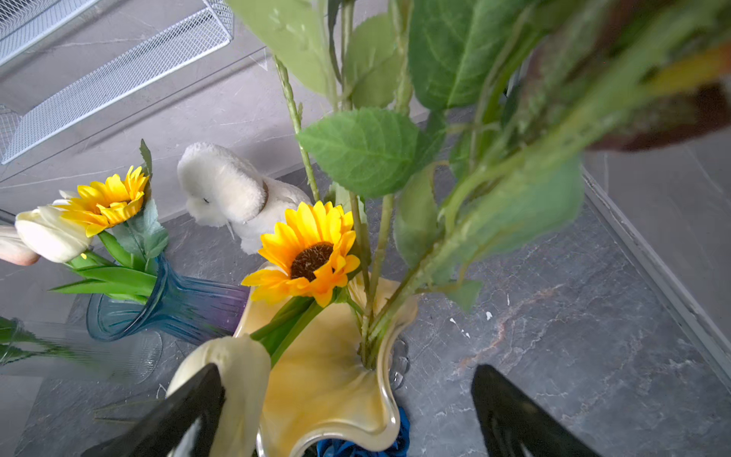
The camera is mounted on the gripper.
> The purple-blue vase located at (191, 308): left or right of the hand?
left
> How far ahead, along the approach direction, is the yellow vase located at (303, 417) from the gripper fingers, in cm? Leave out the unit.
3.5
> In the wrist cam view, is the yellow vase located at (303, 417) up or down from where the gripper points, and by how much, in cm? Leave out the unit. Positive means up.
-9.0
> Give the horizontal offset in the image from the fingertips to the yellow vase located at (303, 417). (Unit: cm) Leave out the unit. Positive means right.
-3.3
> Project the fingertip-to-purple-blue vase located at (191, 308) vector onto the approach axis: how long is it, in cm? Leave out the unit.
17.5
